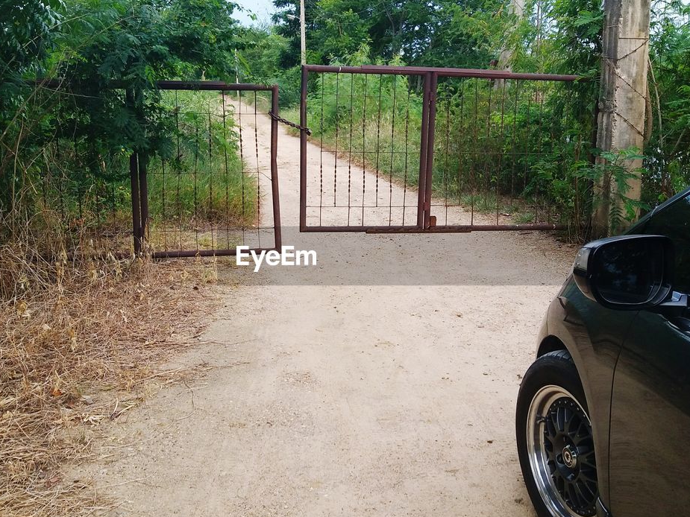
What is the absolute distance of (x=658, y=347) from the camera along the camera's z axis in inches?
84.8

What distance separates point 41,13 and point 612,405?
19.1ft

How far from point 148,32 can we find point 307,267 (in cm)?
313

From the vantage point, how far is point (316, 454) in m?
4.04

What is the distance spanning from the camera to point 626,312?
240cm

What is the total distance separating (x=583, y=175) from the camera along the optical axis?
8018 millimetres

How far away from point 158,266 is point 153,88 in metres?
1.89

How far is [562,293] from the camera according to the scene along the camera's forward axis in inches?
121

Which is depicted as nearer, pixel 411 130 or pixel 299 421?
pixel 299 421

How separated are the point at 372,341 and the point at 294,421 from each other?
1.63 m

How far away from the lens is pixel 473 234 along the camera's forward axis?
10.2m

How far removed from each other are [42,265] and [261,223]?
503cm

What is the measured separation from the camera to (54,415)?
435 cm

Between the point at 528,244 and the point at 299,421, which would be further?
the point at 528,244

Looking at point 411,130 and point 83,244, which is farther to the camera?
point 411,130

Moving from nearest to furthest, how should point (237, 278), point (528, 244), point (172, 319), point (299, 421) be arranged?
point (299, 421), point (172, 319), point (237, 278), point (528, 244)

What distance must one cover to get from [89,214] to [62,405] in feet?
10.5

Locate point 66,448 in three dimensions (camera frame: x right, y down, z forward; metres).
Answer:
(-1.54, 1.05, 3.98)

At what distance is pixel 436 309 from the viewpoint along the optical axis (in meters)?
6.83

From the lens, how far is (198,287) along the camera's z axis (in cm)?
728

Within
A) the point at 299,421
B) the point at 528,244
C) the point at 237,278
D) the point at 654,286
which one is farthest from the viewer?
the point at 528,244

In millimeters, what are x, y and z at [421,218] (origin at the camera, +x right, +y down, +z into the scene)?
(928, -482, 8589)

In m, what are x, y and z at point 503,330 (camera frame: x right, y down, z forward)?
(1.39, 0.63, 6.22)
